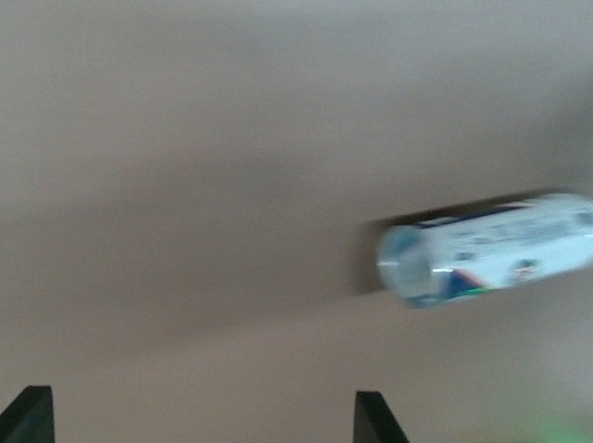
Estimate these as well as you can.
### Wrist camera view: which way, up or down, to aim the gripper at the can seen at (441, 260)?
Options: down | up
up

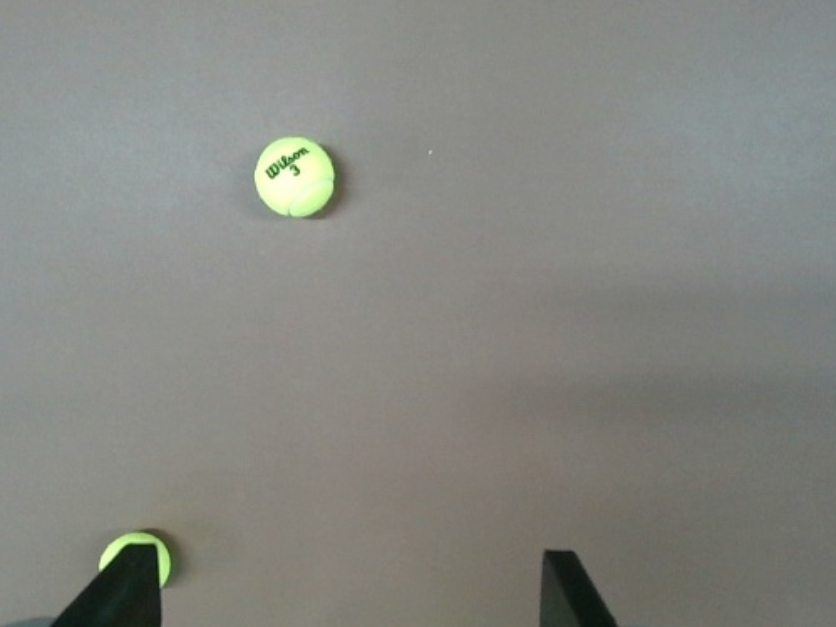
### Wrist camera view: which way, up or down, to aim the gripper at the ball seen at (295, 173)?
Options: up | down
up

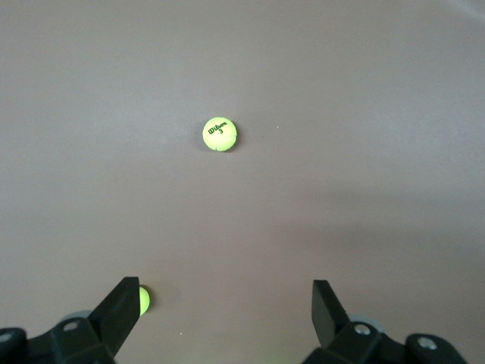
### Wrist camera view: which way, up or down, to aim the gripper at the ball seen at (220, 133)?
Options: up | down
up

